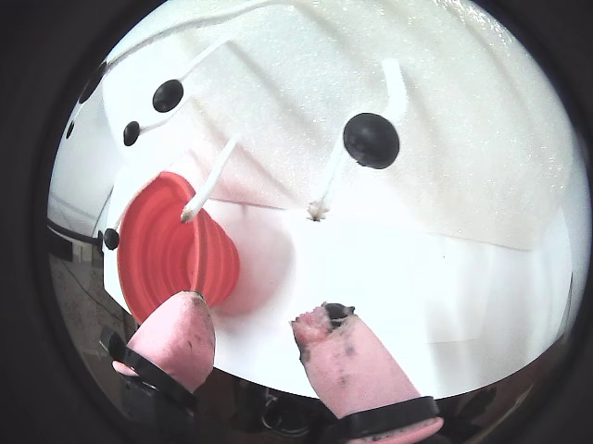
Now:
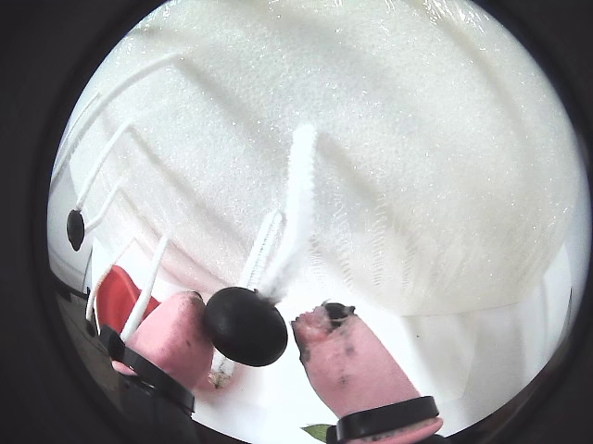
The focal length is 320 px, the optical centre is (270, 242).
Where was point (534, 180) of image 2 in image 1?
out of view
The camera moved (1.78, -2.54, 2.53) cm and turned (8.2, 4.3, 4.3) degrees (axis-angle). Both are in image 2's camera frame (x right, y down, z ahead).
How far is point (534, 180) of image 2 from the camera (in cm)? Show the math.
Match in image 1: out of view, so can't triangulate
Estimated depth: about 14.6 cm
